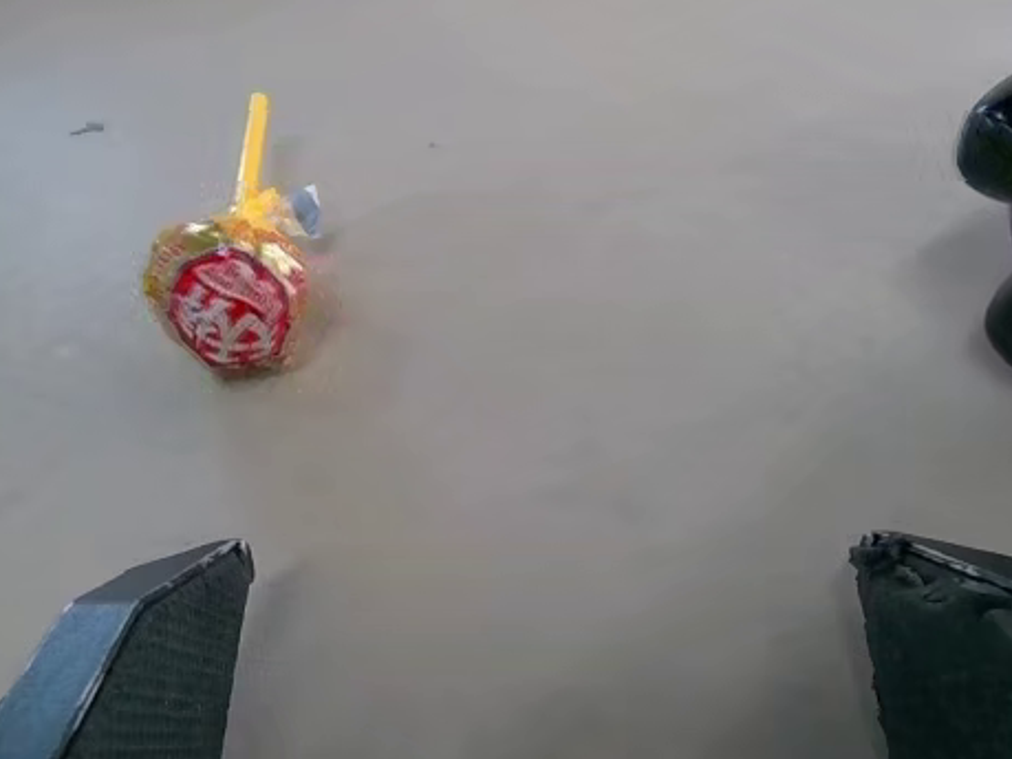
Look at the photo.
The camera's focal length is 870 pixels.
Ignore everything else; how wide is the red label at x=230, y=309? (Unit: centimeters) 2.0 cm
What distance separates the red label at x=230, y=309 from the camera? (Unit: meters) 0.136 m
